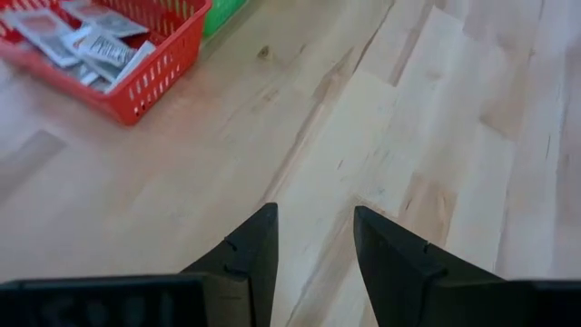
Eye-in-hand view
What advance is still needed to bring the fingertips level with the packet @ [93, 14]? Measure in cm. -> 18.1 cm.
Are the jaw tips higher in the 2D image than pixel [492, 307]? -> Yes.
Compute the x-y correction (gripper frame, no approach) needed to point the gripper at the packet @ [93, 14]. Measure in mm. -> Left 181 mm / up 93 mm.
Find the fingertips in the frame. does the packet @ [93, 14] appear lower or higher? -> Higher.
